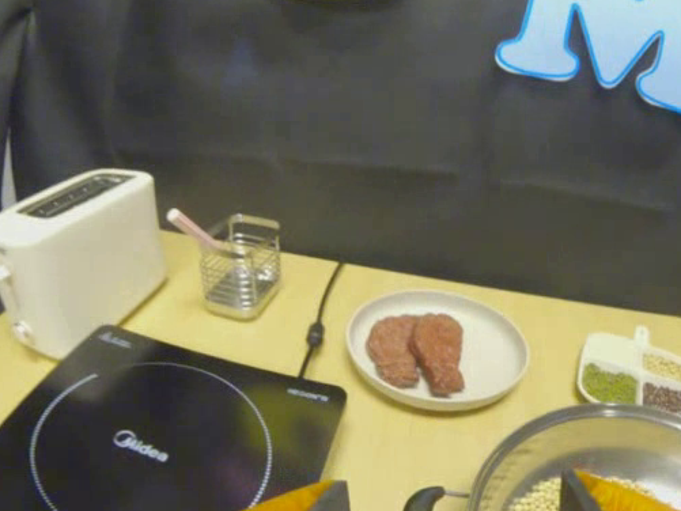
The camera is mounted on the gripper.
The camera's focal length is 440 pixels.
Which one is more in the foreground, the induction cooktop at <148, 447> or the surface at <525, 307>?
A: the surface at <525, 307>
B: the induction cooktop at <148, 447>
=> B
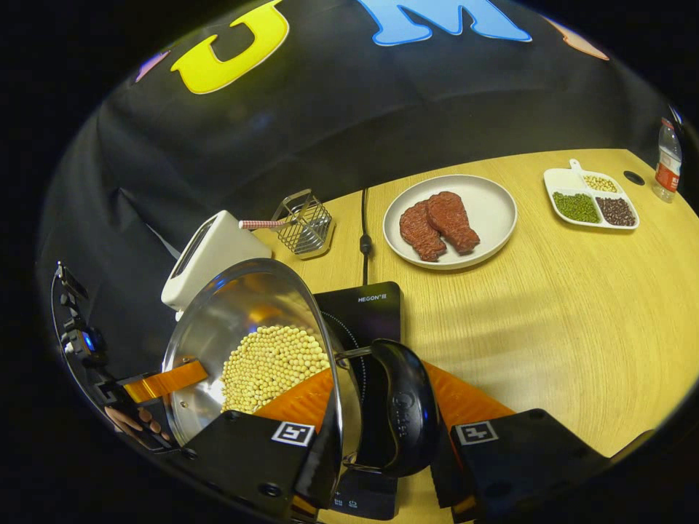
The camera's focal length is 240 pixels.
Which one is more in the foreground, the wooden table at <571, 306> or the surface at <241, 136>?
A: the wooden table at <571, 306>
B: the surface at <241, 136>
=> A
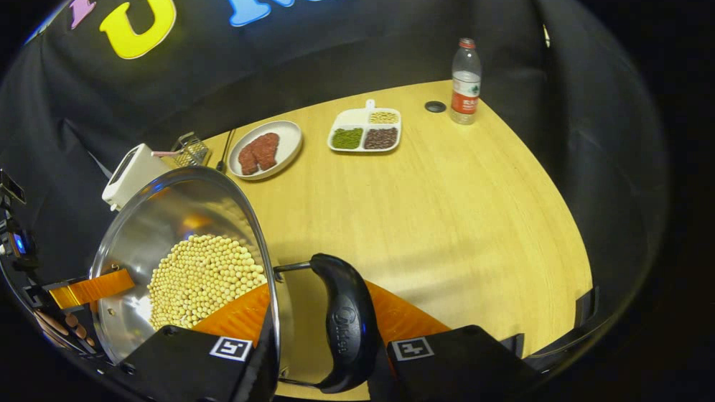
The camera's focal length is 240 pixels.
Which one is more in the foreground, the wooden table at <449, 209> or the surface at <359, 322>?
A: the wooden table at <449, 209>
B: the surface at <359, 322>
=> B
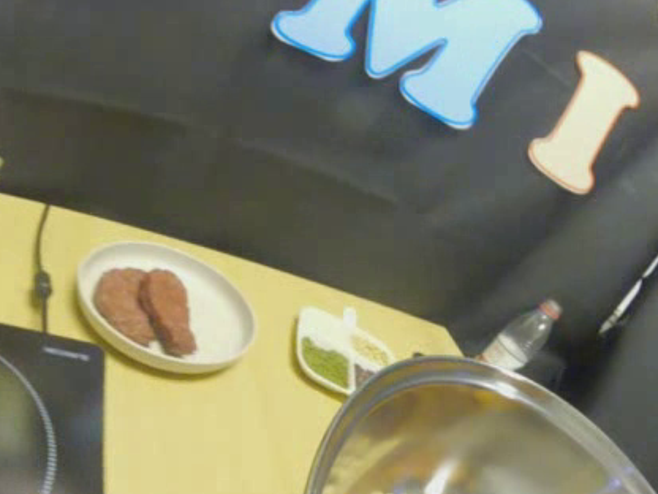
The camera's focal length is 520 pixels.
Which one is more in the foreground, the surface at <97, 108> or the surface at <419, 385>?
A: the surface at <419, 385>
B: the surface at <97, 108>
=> A
